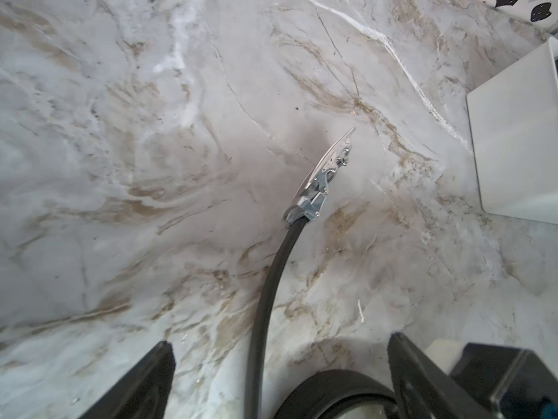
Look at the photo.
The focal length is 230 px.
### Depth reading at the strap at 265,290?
0.174 m

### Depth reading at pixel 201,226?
0.172 m

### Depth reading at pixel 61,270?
0.140 m

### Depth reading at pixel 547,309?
0.287 m

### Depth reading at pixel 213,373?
0.154 m

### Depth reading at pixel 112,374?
0.136 m

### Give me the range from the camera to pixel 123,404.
0.064 m

